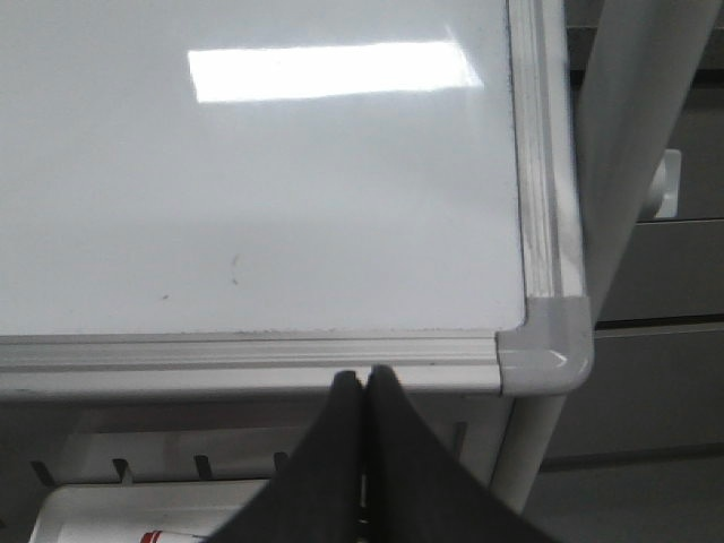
Measured in 3D, the distance from point <122, 74> to point <355, 43> is 83 mm.
Taking point <355, 43> as the reference, point <481, 449> is farther away by 57 mm.
In this image, the depth of point <122, 74> is roughly 197 mm.
